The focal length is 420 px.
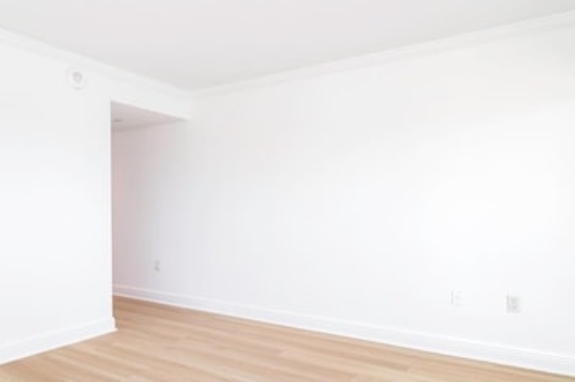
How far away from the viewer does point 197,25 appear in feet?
9.71

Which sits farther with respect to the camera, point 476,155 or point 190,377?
point 476,155

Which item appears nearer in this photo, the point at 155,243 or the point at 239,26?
the point at 239,26

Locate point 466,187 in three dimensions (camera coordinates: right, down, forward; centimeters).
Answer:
(131, -2, 334)

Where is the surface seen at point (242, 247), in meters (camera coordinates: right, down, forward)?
(-0.49, 0.60, 4.32)

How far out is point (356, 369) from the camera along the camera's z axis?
295 cm

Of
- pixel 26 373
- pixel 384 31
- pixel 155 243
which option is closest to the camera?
pixel 26 373

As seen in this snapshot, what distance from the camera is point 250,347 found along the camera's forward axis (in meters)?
3.36

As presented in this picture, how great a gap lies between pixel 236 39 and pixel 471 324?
2785 millimetres

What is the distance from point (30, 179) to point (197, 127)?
6.47 feet

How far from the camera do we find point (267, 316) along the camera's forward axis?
4125mm

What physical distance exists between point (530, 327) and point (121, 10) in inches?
138

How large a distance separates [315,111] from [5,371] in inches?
127

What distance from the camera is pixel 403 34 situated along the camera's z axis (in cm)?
329

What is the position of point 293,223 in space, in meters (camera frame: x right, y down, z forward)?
(0.02, 0.32, 4.06)

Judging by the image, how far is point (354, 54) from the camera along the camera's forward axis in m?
3.68

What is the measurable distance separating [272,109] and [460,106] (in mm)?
1694

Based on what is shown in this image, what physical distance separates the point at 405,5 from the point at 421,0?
0.10 m

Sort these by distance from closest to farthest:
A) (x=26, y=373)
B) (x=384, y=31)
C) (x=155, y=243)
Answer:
1. (x=26, y=373)
2. (x=384, y=31)
3. (x=155, y=243)

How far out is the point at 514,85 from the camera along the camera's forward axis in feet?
10.6

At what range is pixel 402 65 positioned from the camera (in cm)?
362

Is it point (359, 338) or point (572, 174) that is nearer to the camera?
point (572, 174)

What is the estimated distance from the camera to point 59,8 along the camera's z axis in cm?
261
